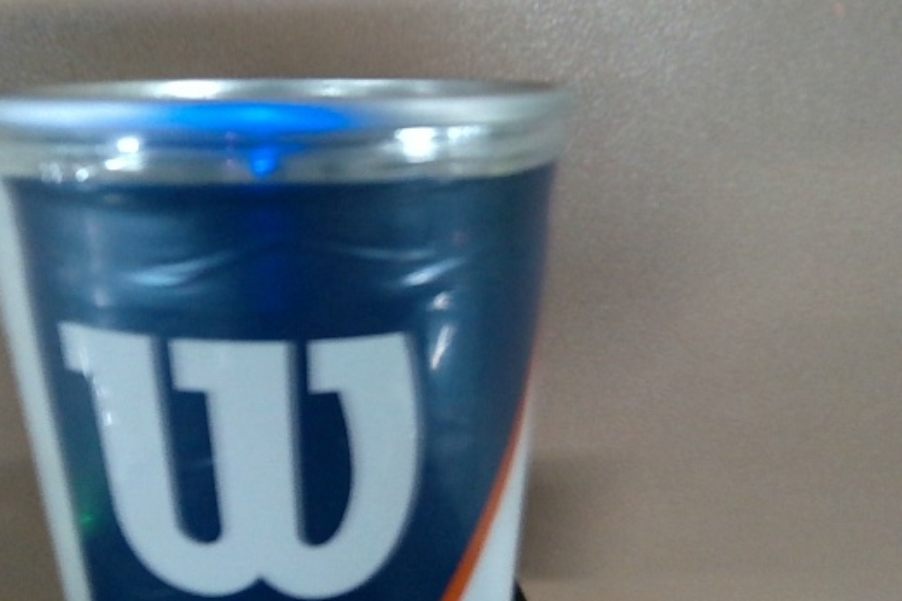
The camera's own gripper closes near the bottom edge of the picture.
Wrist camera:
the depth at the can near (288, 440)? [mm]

102

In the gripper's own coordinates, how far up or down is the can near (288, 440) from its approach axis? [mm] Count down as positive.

-51

